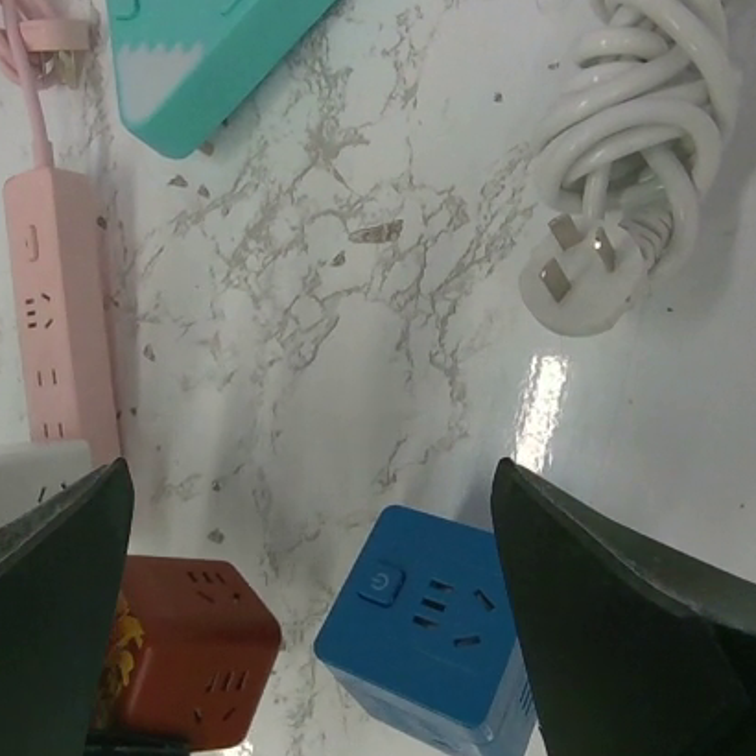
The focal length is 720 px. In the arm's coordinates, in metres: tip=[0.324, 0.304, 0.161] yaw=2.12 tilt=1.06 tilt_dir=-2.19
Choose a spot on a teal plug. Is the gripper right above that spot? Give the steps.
Teal plug: at (209, 10)
Where the gripper would land: (535, 456)
Offset right in the image ≈ -0.120 m
Offset up in the image ≈ 0.191 m
Image right, in the arm's axes = (cos(yaw), sin(yaw)) = (cos(2.12), sin(2.12)) = (-0.522, 0.853)
Image up, in the arm's axes = (-sin(yaw), cos(yaw)) = (-0.853, -0.522)
Move = offset right × image right + offset up × image up = -0.120 × (-0.522, 0.853) + 0.191 × (-0.853, -0.522) = (-0.100, -0.202) m
Goal = tip + move = (0.324, 0.304) + (-0.100, -0.202) = (0.224, 0.102) m
Length of the move = √((-0.100)² + (-0.202)²) = 0.225 m
Lined up (within 0.02 m)? 0.225 ≥ 0.02, so no
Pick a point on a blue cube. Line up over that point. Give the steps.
Blue cube: at (419, 638)
Where the gripper would land: (535, 456)
Offset right in the image ≈ -0.015 m
Offset up in the image ≈ -0.053 m
Image right, in the arm's axes = (cos(yaw), sin(yaw)) = (cos(2.12), sin(2.12)) = (-0.522, 0.853)
Image up, in the arm's axes = (-sin(yaw), cos(yaw)) = (-0.853, -0.522)
Move = offset right × image right + offset up × image up = -0.015 × (-0.522, 0.853) + (-0.053) × (-0.853, -0.522) = (0.053, 0.015) m
Goal = tip + move = (0.324, 0.304) + (0.053, 0.015) = (0.377, 0.319) m
Length of the move = √(0.053² + 0.015²) = 0.055 m
Lined up before moving (within 0.02 m)? 0.055 ≥ 0.02, so no
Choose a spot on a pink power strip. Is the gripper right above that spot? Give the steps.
Pink power strip: at (50, 203)
Where the gripper would land: (535, 456)
Offset right in the image ≈ -0.228 m
Offset up in the image ≈ 0.125 m
Image right, in the arm's axes = (cos(yaw), sin(yaw)) = (cos(2.12), sin(2.12)) = (-0.522, 0.853)
Image up, in the arm's axes = (-sin(yaw), cos(yaw)) = (-0.853, -0.522)
Move = offset right × image right + offset up × image up = -0.228 × (-0.522, 0.853) + 0.125 × (-0.853, -0.522) = (0.012, -0.260) m
Goal = tip + move = (0.324, 0.304) + (0.012, -0.260) = (0.336, 0.044) m
Length of the move = √(0.012² + (-0.260)²) = 0.260 m
Lined up (within 0.02 m)? 0.260 ≥ 0.02, so no
